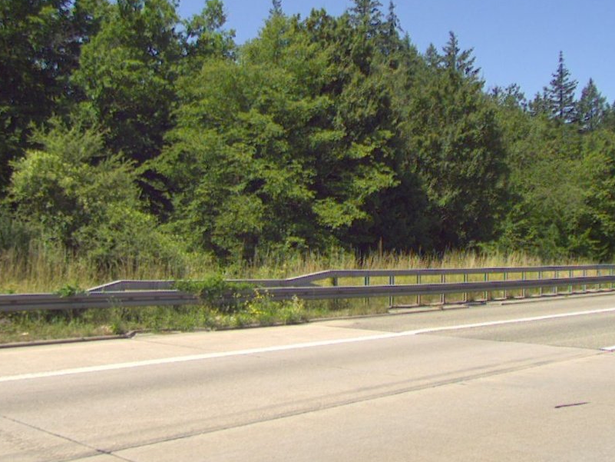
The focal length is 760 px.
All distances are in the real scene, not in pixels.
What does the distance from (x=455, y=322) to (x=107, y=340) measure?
8.66 meters

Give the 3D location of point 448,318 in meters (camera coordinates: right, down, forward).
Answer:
(3.53, 2.14, 19.88)

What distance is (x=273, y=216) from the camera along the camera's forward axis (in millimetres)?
31128

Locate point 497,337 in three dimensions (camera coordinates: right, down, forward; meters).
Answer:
(3.58, 1.96, 15.08)

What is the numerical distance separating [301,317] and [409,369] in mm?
7474

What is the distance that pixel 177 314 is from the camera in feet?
53.6

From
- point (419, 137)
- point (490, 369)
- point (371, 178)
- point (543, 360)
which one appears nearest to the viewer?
point (490, 369)

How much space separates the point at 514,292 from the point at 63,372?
20780 millimetres

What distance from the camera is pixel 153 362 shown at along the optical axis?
10979 mm

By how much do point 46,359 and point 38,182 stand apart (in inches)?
389

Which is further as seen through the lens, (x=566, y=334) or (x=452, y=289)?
(x=452, y=289)

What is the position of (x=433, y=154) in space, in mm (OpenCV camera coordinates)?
(6342, -3728, 40268)

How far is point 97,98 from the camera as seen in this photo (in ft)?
115

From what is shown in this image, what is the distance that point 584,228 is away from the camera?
6630 cm

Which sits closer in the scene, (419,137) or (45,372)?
(45,372)

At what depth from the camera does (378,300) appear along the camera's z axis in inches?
894

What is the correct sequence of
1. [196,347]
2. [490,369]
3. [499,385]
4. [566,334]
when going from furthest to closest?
[566,334]
[196,347]
[490,369]
[499,385]

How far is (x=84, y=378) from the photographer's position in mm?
9395

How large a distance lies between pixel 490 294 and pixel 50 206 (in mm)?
14886

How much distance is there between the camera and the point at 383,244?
32.4 m

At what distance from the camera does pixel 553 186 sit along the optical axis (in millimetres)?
52448

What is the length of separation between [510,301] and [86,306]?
52.4 feet

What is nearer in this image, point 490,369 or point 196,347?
point 490,369
